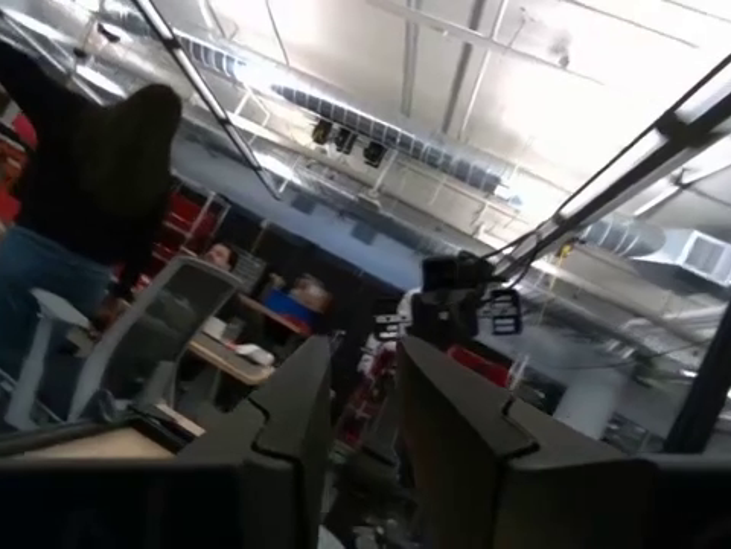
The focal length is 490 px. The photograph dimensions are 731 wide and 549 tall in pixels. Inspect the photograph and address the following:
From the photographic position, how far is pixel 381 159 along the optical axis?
493.8 cm

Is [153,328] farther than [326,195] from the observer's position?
No

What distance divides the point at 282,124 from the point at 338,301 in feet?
6.072

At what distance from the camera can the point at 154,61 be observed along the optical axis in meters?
4.549

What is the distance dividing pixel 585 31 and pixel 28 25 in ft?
15.385

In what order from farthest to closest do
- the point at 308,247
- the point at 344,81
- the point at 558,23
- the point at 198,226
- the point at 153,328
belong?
the point at 308,247 → the point at 344,81 → the point at 198,226 → the point at 558,23 → the point at 153,328

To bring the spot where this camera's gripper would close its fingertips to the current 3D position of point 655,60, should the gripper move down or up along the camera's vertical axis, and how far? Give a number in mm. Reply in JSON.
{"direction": "up", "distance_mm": 1175}

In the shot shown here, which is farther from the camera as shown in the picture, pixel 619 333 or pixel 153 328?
pixel 619 333

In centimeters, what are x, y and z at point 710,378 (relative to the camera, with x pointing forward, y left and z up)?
(71.5, -47.1, -14.3)

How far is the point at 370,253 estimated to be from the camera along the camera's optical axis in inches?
198.80

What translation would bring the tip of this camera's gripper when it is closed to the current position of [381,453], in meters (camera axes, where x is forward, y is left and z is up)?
(0.636, -0.022, -0.250)

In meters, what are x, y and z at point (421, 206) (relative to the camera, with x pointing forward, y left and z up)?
(4.926, -0.529, 0.665)

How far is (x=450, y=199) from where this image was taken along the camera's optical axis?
495.5 cm

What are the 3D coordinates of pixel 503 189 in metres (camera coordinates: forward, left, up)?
(4.245, -1.136, 0.706)

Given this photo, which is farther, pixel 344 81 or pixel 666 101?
pixel 344 81

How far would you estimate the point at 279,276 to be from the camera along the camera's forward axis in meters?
4.883

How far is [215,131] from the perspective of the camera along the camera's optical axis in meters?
4.887

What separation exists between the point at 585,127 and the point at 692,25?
0.981m

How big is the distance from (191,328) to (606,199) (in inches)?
90.07

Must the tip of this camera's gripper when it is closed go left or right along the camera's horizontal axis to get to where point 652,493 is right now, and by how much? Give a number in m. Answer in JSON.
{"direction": "right", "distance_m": 0.021}

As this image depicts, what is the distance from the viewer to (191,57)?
4203 mm

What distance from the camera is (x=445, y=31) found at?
302.3cm

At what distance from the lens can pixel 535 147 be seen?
12.972 ft

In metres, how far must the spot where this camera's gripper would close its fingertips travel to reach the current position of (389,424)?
0.702

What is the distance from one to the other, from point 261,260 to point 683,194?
3558mm

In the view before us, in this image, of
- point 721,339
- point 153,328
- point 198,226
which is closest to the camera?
point 721,339

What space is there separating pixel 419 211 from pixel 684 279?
226.6 centimetres
